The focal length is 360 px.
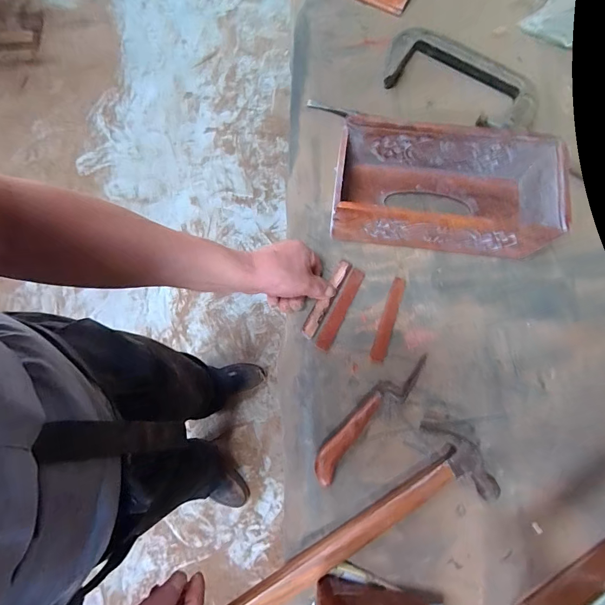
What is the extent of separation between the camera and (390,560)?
41.9 centimetres

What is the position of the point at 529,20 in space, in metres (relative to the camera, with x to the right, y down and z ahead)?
(0.367, -0.455, 0.583)

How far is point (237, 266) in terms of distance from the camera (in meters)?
0.384

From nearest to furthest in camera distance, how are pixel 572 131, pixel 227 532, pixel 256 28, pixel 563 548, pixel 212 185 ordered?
1. pixel 563 548
2. pixel 572 131
3. pixel 227 532
4. pixel 212 185
5. pixel 256 28

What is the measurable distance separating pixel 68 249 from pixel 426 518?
0.478m

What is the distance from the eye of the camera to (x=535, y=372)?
0.462m

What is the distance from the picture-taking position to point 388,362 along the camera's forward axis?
46.5cm

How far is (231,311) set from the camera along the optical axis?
129.5 cm

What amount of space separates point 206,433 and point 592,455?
104.6cm

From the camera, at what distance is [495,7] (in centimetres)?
60.9

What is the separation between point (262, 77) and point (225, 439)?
1441 mm

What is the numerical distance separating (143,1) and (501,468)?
7.024 ft

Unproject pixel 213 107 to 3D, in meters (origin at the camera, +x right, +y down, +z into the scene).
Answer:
(-0.367, -0.803, 1.484)

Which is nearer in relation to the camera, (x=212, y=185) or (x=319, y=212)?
(x=319, y=212)

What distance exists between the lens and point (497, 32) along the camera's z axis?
22.87 inches

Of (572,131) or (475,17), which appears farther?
(475,17)

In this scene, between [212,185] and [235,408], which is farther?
[212,185]

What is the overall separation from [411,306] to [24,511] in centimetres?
42.8

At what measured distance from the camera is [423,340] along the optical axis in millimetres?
471

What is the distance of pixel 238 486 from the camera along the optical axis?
1.159 metres

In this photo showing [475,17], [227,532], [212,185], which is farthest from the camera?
[212,185]

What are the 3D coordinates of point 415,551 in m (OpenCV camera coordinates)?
(0.132, 0.291, 0.422)

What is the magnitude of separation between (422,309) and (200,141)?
4.248 feet
